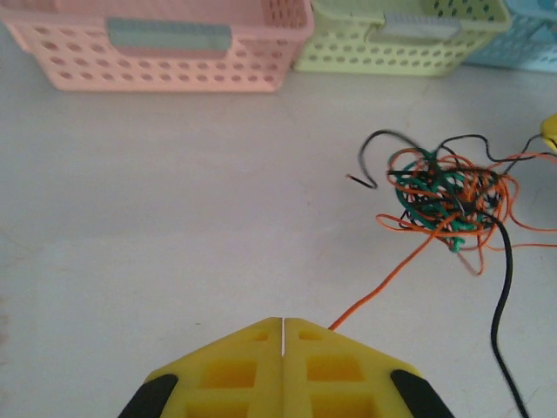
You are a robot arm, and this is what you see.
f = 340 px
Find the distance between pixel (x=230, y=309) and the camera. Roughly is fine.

The depth is 25 cm.

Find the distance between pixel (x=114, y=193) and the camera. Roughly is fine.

The depth is 26 cm.

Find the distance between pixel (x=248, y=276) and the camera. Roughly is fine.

The depth is 26 cm.

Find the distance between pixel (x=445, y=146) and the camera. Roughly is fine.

The depth is 36 cm.

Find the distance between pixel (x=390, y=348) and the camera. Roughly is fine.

The depth is 27 cm.

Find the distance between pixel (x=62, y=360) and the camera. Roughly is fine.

The depth is 22 cm.

